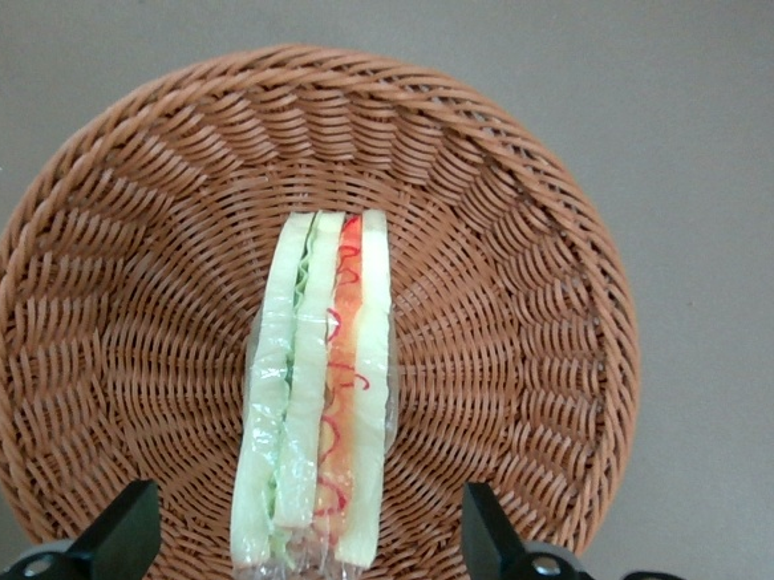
gripper advance needed to reach the sandwich near [312, 413] (millimeters): 15
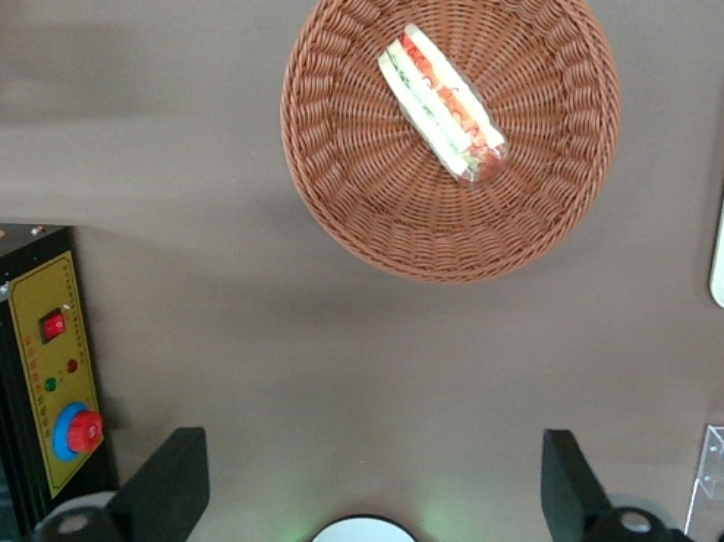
gripper advance needed to reach the sandwich (millimeters): 309
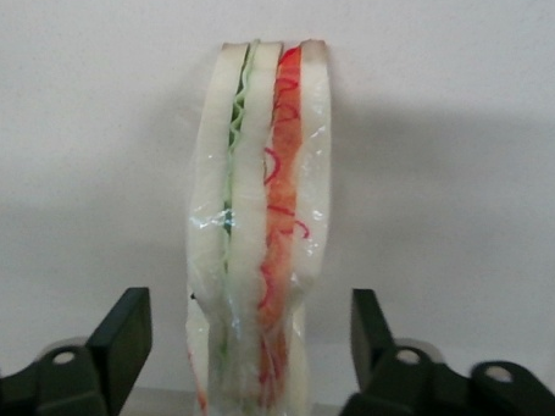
gripper advance needed to reach the tray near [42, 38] (millimeters): 64
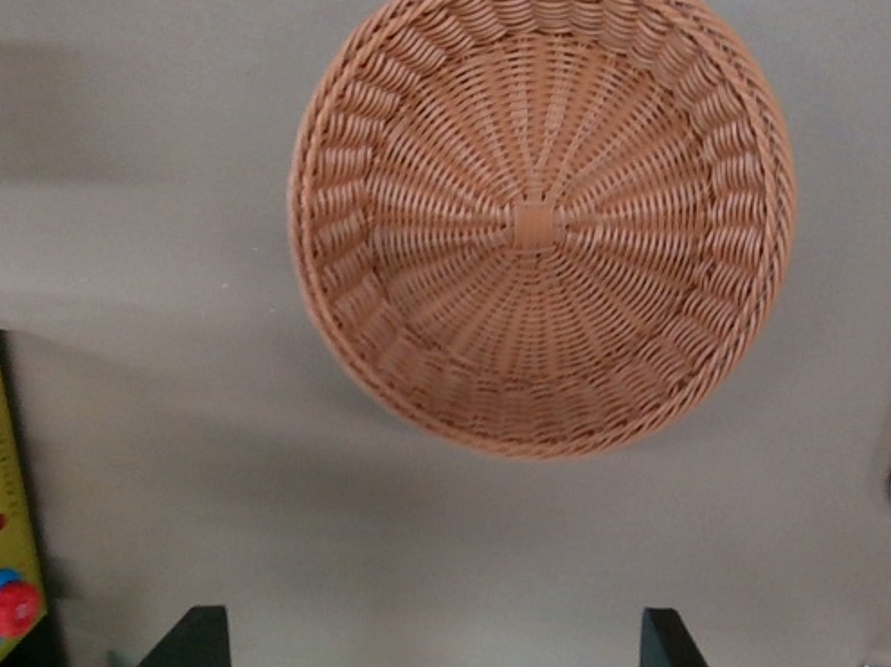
gripper advance needed to reach the round reddish-brown woven wicker basket near [542, 205] (millimeters): 300
